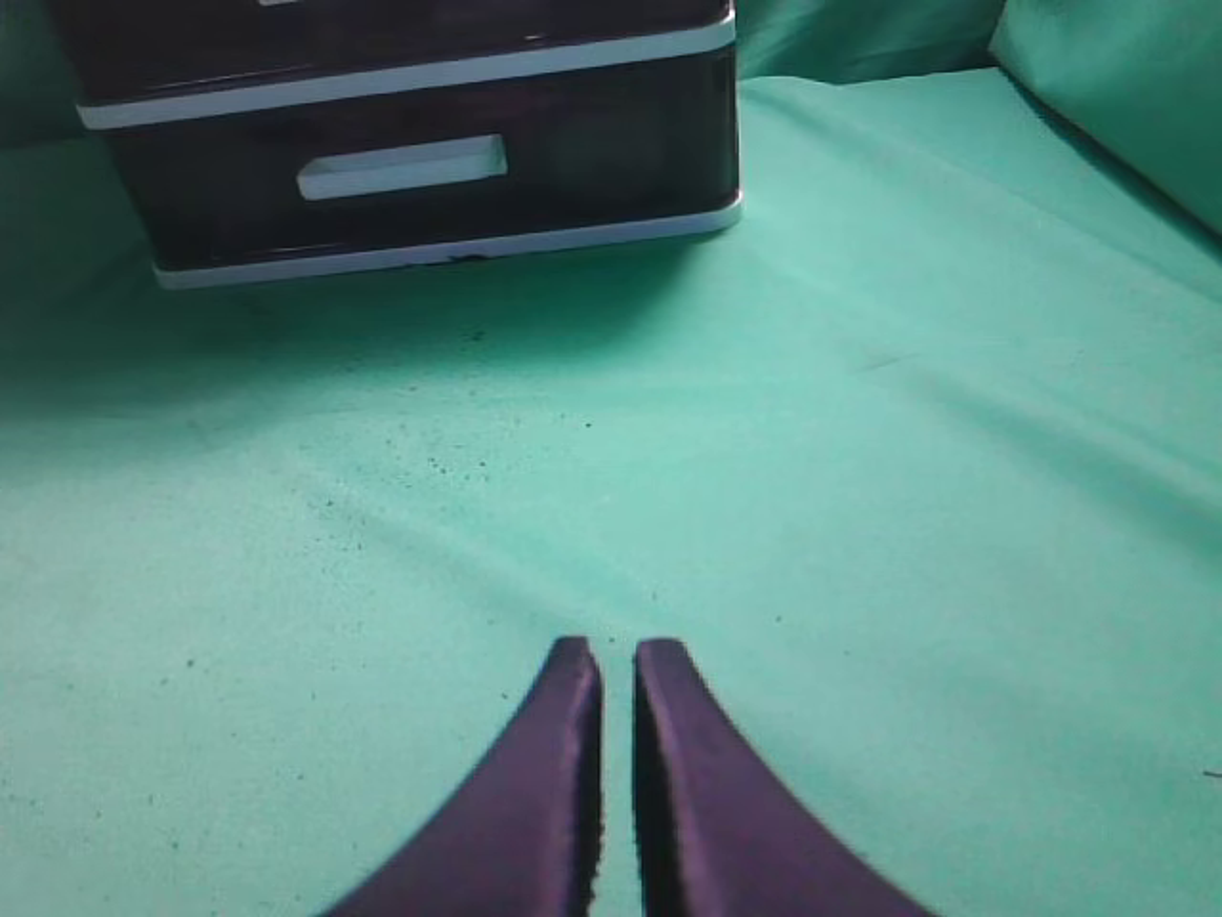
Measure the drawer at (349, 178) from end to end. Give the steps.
Physical size ≈ 31.9 cm
Opposite edges: (138, 207), (734, 127)
Size in pixels = √((734 − 138)² + (207 − 127)²) = 601 px
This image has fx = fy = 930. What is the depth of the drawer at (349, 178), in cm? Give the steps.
Depth = focal length × physical size ÷ size in pixels = 930 × 31.9 ÷ 601 = 49.4 cm
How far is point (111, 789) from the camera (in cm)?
26.6
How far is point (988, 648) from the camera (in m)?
0.262
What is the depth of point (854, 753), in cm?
24.3
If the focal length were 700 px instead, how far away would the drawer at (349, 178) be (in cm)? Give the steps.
Depth = focal length × physical size ÷ size in pixels = 700 × 31.9 ÷ 601 = 37.2 cm
